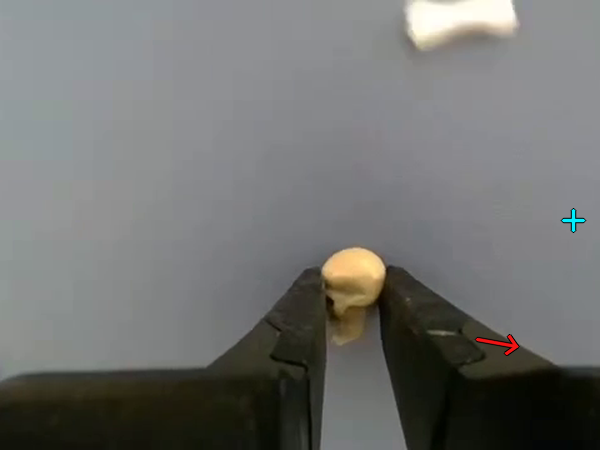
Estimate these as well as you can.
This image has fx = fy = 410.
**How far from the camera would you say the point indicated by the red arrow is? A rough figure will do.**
63 millimeters.

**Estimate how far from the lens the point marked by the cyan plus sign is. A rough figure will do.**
101 millimeters.

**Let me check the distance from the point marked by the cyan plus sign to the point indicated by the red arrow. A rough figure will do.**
56 millimeters.

